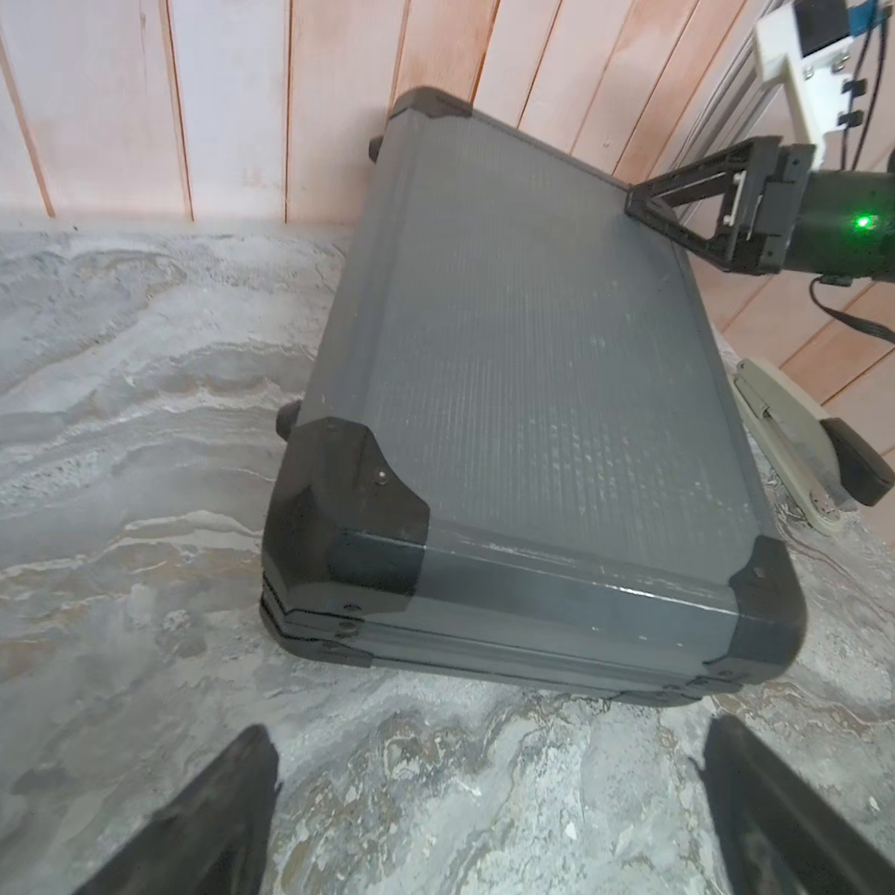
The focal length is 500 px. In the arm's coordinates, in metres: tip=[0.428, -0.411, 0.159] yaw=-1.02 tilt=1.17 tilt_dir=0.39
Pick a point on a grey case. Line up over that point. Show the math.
Grey case: at (521, 523)
Spot straight below the gripper: (370, 811)
Offset right in the image ≈ 0.024 m
Offset up in the image ≈ 0.069 m
Image right, in the arm's axes = (cos(yaw), sin(yaw)) = (cos(-1.02), sin(-1.02)) = (0.523, -0.852)
Image up, in the arm's axes = (-sin(yaw), cos(yaw)) = (0.852, 0.523)
Move = offset right × image right + offset up × image up = 0.024 × (0.523, -0.852) + 0.069 × (0.852, 0.523) = (0.071, 0.016) m
Goal = tip + move = (0.428, -0.411) + (0.071, 0.016) = (0.499, -0.395) m
Length of the move = √(0.071² + 0.016²) = 0.073 m
Lined up before moving (within 0.02 m)? 0.073 ≥ 0.02, so no
